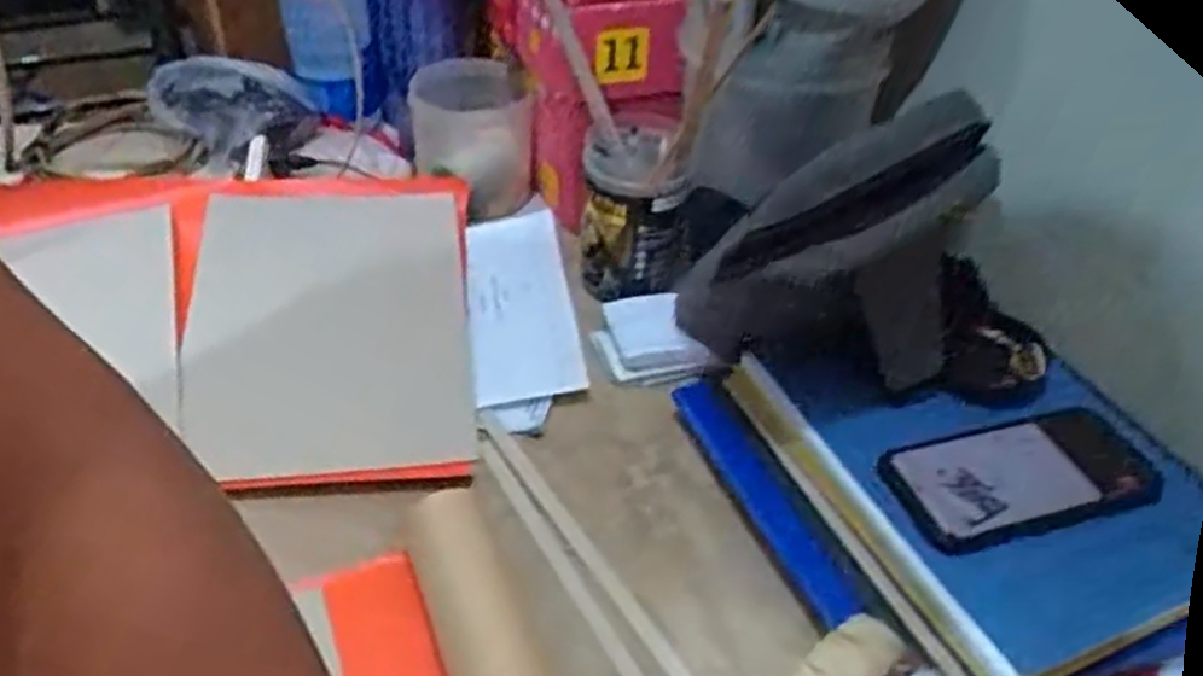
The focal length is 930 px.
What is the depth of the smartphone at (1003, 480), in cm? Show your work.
Edge pixels: (905, 510), (1142, 453)
Real size parallel to the image plane ≈ 15.5 cm
Size in pixels = √((1142 − 905)² + (510 − 453)²) = 244 px
Distance from the camera = focal length × real size / size in pixels = 930 × 15.5 / 244 = 59.1 cm
